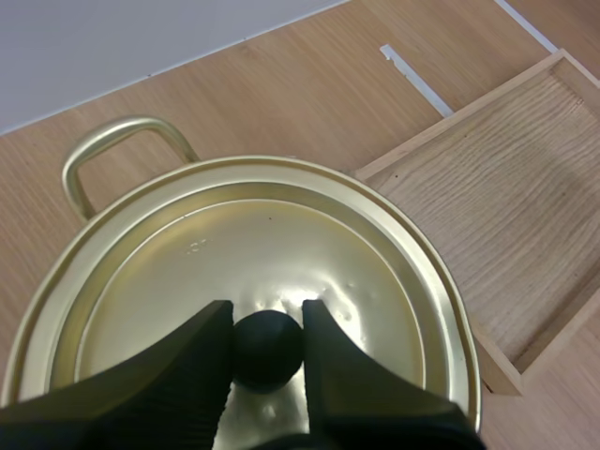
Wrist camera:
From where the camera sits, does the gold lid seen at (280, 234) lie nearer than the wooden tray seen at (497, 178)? yes
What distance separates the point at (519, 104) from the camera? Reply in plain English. The point at (519, 104) appears at a camera distance of 31.0 cm.
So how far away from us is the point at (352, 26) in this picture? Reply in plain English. The estimated depth of the point at (352, 26) from the camera is 32.1 cm.
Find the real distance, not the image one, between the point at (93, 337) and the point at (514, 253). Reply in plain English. Taking depth into account, the point at (93, 337) and the point at (514, 253) are 25.5 cm apart.
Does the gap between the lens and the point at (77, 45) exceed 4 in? yes
